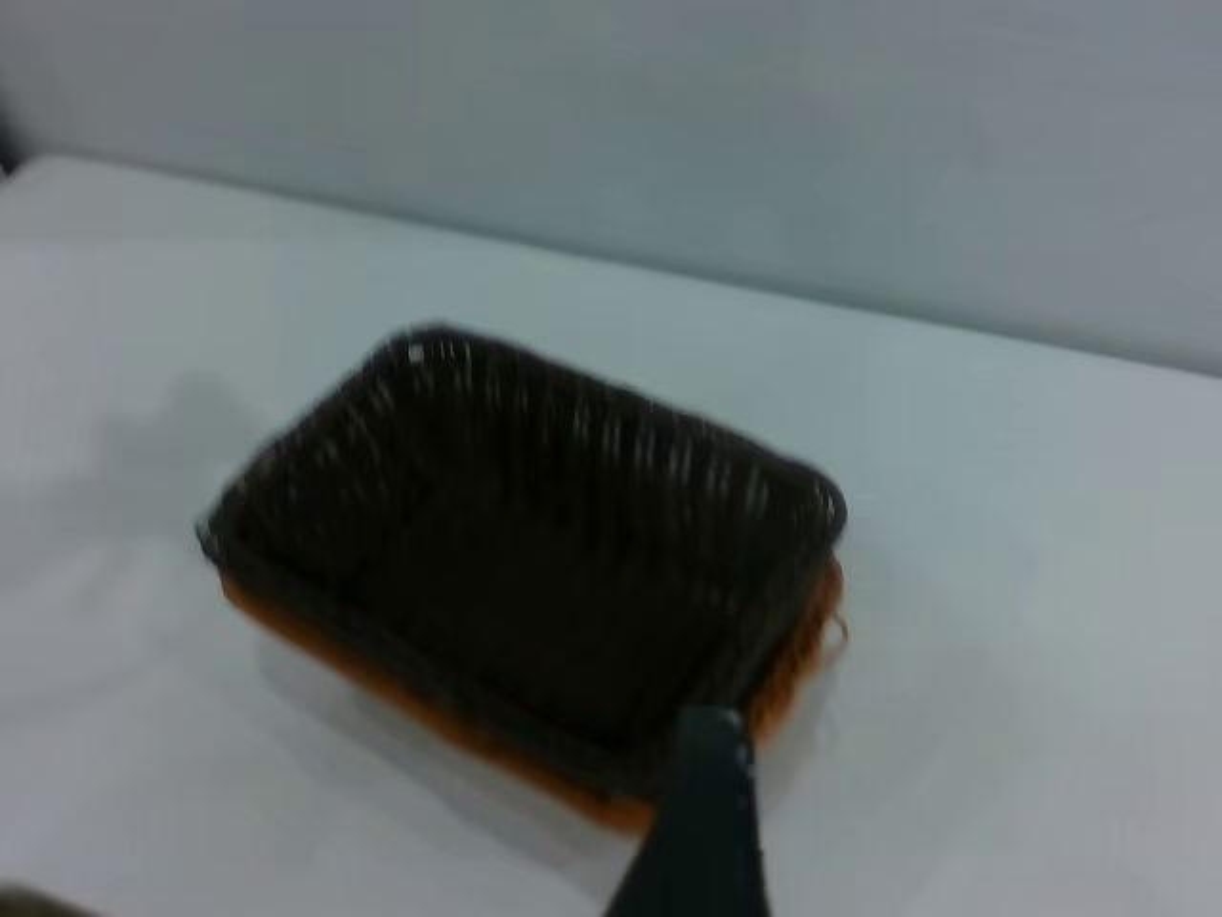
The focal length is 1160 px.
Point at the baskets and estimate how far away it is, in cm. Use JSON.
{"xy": [516, 554], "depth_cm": 70.2}
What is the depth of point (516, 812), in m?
0.624
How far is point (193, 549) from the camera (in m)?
0.756
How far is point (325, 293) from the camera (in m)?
0.915
